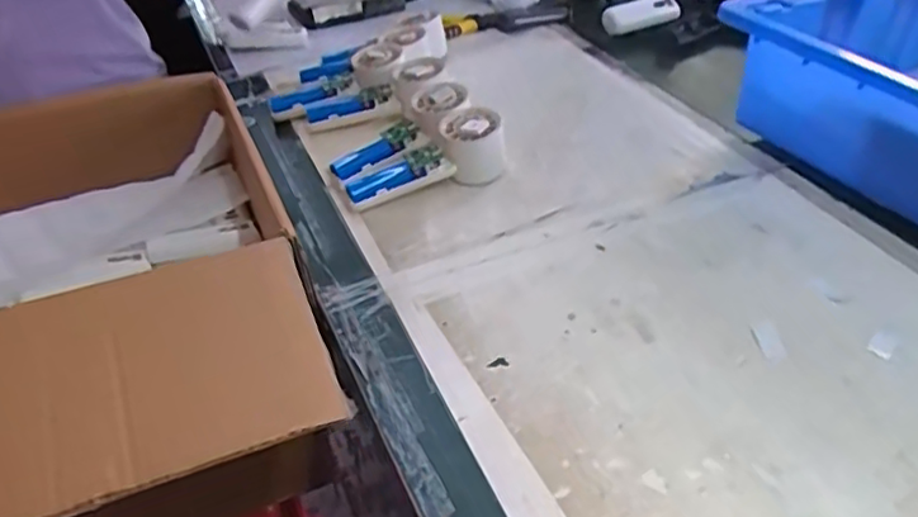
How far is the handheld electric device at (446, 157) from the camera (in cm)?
67.8
